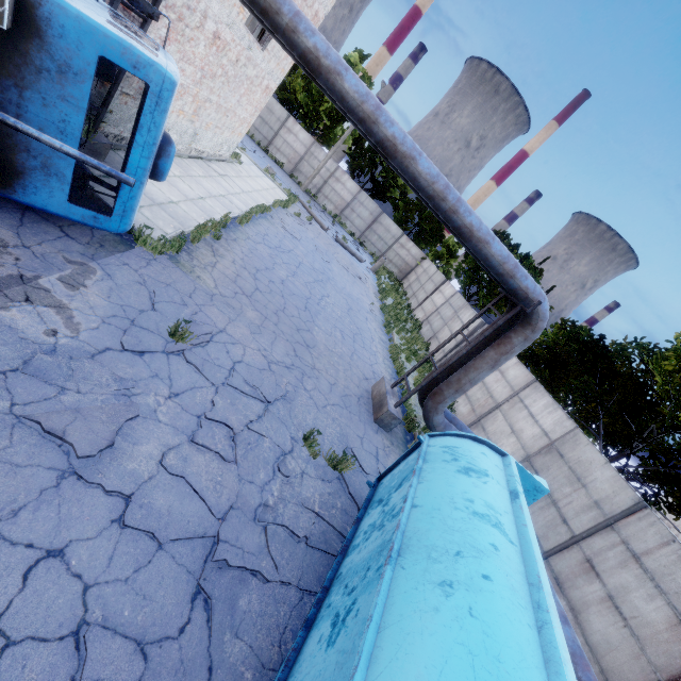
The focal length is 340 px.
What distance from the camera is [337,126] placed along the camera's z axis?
31141mm

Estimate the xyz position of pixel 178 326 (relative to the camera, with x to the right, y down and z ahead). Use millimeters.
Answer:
(-2837, -251, 5953)

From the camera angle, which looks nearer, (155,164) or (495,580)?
(495,580)

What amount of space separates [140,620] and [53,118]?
6321 millimetres

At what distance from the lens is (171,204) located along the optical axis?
9.77 m

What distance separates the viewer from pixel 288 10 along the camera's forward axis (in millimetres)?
5953

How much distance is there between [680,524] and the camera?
56.7 m

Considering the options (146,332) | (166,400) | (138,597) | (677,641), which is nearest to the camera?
(138,597)

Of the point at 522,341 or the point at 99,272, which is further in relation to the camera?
the point at 522,341

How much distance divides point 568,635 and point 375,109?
10.6 metres

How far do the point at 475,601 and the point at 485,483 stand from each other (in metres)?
2.03

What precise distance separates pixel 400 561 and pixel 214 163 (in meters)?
17.8

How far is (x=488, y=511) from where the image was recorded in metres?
4.02

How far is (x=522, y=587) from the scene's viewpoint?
315 cm

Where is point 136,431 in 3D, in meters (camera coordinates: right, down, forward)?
(-2.66, 1.19, 4.45)

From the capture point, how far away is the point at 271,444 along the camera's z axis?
19.6 ft

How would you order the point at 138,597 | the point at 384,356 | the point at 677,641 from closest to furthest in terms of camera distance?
the point at 138,597, the point at 677,641, the point at 384,356

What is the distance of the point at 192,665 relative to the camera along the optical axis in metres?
3.27

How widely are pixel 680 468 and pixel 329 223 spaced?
2532cm

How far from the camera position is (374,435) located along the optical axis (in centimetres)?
898

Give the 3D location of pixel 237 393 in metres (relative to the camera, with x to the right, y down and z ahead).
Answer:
(-1.91, 0.98, 6.34)

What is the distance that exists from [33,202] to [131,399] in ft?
11.8

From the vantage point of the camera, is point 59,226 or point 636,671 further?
point 636,671
